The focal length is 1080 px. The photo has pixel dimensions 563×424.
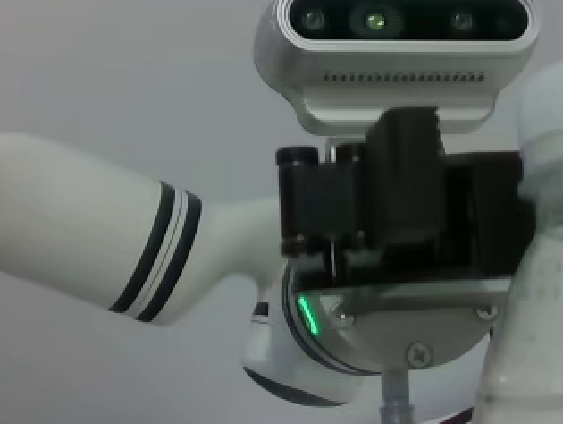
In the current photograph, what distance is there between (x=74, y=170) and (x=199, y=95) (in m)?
0.32

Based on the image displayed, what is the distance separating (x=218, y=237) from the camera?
0.44m

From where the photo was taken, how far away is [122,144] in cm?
74.1

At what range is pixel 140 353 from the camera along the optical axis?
769mm

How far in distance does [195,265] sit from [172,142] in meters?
0.32

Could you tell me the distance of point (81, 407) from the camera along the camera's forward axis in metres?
0.78

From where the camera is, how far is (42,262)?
1.371ft

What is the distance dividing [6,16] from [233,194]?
7.32 inches

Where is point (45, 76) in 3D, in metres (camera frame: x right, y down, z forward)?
(-0.154, -0.090, 0.731)

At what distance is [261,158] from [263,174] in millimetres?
11

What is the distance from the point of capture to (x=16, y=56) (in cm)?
72.8

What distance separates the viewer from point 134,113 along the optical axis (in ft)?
2.42

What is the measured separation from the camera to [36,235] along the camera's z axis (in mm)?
412

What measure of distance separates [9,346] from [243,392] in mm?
163

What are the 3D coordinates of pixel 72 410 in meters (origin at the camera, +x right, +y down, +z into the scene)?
(-0.145, 0.138, 0.777)

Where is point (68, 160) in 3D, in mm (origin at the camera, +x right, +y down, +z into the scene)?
(-81, -20, 425)

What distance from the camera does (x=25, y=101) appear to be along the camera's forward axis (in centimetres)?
73.4
